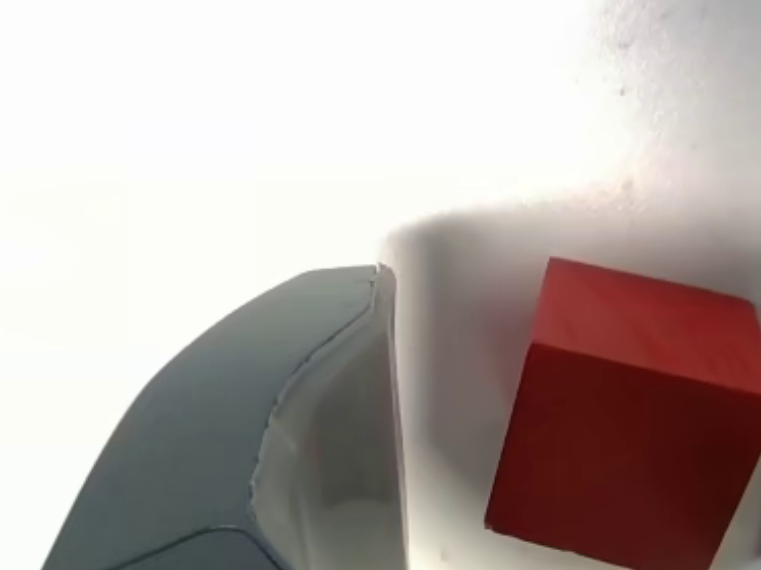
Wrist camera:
What would you say the width of the red cube is?
0.039m
Depth reading at the red cube?
0.125m
